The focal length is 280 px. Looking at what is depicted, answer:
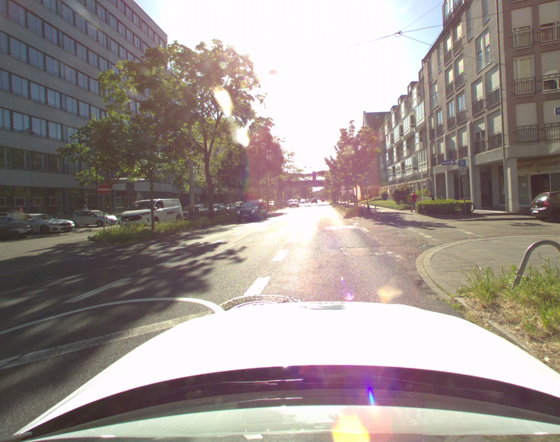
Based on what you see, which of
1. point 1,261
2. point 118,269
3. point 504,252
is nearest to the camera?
point 504,252

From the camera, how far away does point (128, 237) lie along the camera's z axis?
13783 millimetres

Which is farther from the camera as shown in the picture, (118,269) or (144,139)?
(144,139)

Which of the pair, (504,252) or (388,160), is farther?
(388,160)

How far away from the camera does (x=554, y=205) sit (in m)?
11.2

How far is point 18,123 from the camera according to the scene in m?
32.3

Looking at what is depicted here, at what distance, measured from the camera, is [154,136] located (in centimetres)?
1737

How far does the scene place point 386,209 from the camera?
25.5 m

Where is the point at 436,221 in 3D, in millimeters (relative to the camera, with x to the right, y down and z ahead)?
(9002, 36, 14931)

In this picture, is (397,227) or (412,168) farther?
(412,168)

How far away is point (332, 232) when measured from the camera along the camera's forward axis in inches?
455

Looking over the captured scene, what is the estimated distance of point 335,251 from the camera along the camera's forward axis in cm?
760

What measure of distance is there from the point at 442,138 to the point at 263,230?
20.1 metres

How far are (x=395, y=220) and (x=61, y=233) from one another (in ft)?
76.6

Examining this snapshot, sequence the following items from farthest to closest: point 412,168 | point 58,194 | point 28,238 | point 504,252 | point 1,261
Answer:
point 58,194 > point 412,168 > point 28,238 > point 1,261 > point 504,252

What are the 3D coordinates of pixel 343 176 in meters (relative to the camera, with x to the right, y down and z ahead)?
(7.14, -4.90, 29.76)

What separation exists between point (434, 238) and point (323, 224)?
7.00m

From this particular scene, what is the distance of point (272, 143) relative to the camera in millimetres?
39363

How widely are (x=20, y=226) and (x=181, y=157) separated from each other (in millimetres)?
11422

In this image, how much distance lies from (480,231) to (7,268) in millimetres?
14975

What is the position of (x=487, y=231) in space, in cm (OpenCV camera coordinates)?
(778, 42, 948)

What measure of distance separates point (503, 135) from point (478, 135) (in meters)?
3.71

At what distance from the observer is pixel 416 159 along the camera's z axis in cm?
3431
